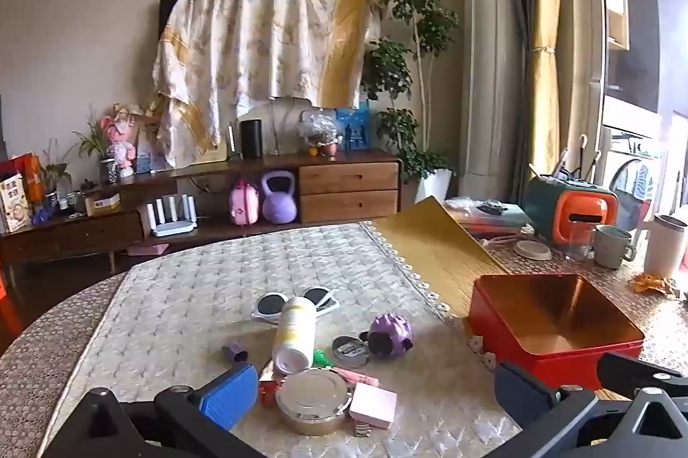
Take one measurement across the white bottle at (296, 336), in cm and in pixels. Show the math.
Real span ≈ 4.5 cm
Edge pixels: (275, 333), (314, 339)
Apparent span = √((314 − 275)² + (339 − 333)²) = 39 px
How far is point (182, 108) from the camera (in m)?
1.58
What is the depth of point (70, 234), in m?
1.46
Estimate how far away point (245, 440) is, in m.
0.31
